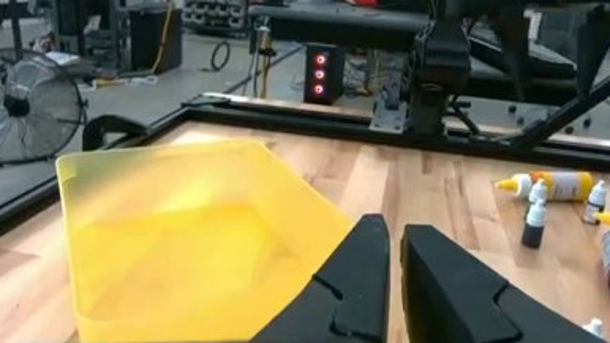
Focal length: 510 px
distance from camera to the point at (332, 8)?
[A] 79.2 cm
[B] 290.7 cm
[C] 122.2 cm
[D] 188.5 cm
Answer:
C
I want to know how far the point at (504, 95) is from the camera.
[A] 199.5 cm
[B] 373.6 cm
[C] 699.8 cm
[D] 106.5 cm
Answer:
D
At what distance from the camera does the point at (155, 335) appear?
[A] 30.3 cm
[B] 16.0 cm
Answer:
A
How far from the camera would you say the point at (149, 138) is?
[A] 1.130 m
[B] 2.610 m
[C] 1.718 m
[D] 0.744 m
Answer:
D
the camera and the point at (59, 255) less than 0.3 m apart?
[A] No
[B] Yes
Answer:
A
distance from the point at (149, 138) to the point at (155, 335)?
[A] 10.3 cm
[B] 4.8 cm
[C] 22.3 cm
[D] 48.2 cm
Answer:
D
